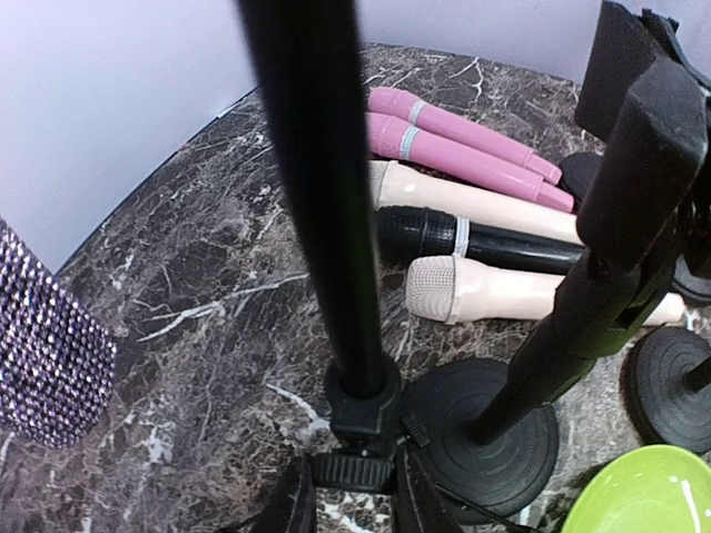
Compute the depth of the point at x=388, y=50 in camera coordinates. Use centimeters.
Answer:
Looks like 61.1 cm.
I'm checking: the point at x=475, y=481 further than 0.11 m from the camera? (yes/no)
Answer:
yes
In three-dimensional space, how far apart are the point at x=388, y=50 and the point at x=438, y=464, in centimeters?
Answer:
I'd say 65.1 cm.
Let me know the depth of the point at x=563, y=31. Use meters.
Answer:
The point at x=563, y=31 sits about 0.521 m away.
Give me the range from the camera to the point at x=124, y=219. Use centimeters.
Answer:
Estimated at 37.5 cm.
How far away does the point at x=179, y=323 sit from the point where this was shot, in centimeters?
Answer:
I'd estimate 28.7 cm.
